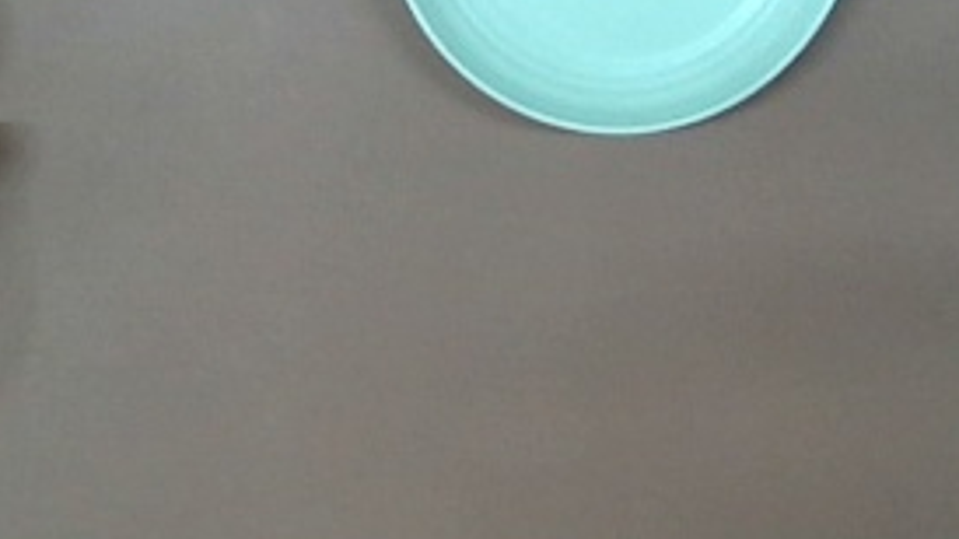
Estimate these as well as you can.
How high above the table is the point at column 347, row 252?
Its height is 0.0 inches.

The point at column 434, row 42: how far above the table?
Its height is 1.1 inches.

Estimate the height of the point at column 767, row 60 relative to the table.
Its height is 0.7 inches.

